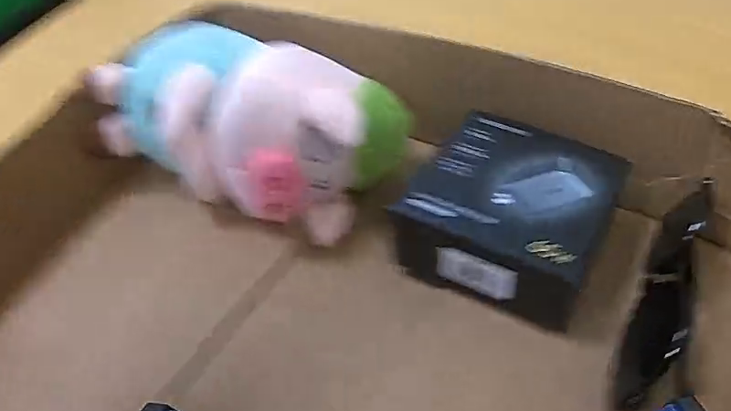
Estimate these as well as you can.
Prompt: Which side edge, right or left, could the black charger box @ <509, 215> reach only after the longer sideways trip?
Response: Left.

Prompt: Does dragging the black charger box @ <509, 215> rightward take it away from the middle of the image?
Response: Yes.

